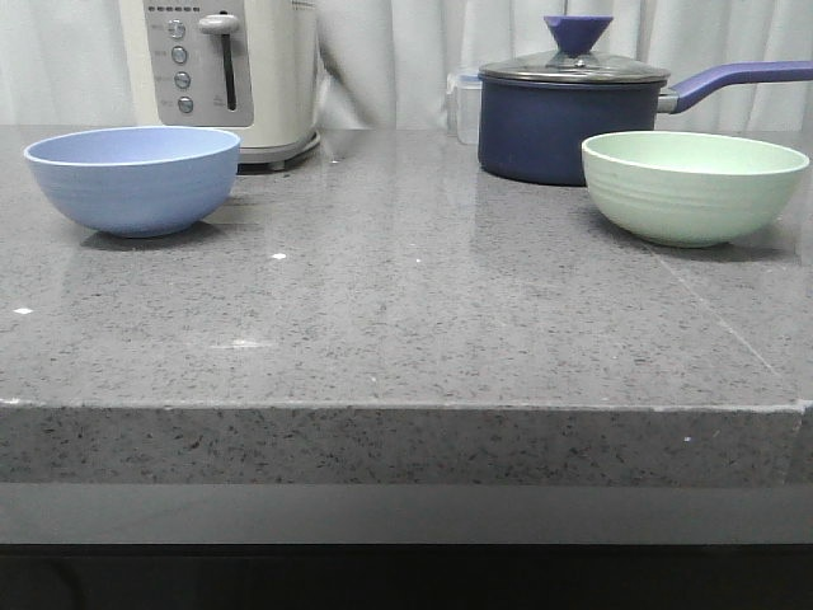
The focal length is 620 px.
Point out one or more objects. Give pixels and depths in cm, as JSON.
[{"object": "dark blue saucepan", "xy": [537, 113], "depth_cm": 52.8}, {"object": "glass lid blue knob", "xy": [578, 37], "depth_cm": 55.4}, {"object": "white curtain", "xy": [385, 64], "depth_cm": 83.6}, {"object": "cream white toaster", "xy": [243, 69], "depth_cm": 54.2}]
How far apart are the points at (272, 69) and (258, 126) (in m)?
0.051
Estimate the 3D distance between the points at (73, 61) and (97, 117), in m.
0.071
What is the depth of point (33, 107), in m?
0.826
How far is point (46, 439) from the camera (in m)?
0.249
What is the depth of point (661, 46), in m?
0.785
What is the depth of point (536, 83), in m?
0.518
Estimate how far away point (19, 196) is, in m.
0.886
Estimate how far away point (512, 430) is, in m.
0.247
